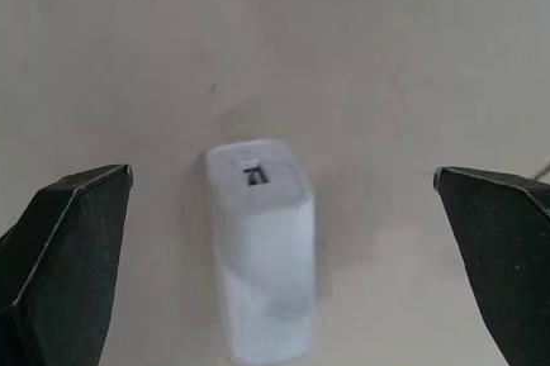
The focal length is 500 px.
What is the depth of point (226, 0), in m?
0.124
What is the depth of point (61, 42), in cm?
12.0
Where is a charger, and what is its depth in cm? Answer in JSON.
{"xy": [262, 250], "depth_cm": 11.5}
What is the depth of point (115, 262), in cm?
9.5
